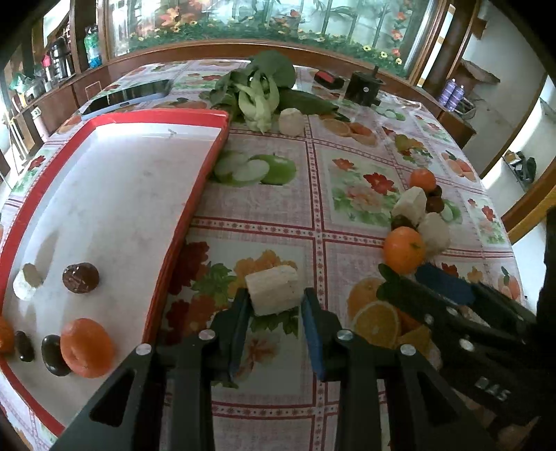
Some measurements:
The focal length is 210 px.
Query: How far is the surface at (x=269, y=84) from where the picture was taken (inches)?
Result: 8.7in
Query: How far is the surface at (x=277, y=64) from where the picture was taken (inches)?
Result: 9.6in
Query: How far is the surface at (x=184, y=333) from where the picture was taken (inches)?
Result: 4.3in
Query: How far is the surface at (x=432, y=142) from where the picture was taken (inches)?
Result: 11.7in
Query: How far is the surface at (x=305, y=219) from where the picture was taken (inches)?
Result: 6.4in
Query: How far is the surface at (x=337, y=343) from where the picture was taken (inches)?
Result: 2.9in
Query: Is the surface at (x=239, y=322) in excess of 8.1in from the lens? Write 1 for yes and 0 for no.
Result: 0
